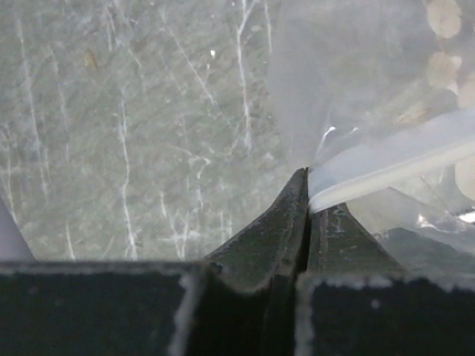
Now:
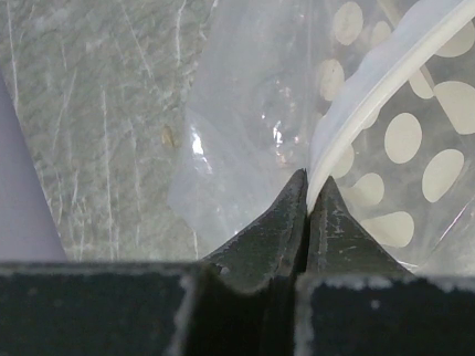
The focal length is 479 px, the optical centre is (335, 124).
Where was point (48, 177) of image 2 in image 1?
out of view
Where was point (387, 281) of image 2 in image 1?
on the gripper
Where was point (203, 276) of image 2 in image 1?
on the gripper
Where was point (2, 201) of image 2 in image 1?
out of view
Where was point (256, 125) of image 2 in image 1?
[175, 44]
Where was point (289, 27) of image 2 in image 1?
out of view
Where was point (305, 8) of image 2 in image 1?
out of view
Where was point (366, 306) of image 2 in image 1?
on the gripper
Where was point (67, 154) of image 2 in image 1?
out of view
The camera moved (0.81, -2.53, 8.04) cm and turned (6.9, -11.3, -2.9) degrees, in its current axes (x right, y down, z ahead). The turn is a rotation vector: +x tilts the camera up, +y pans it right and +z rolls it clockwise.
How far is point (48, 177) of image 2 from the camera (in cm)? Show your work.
Same point in image 1: out of view, so can't triangulate
Estimated depth ≈ 49.4 cm
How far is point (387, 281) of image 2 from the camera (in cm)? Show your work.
Same point in image 1: it moves with the camera, so can't triangulate
Estimated depth ≈ 3.4 cm
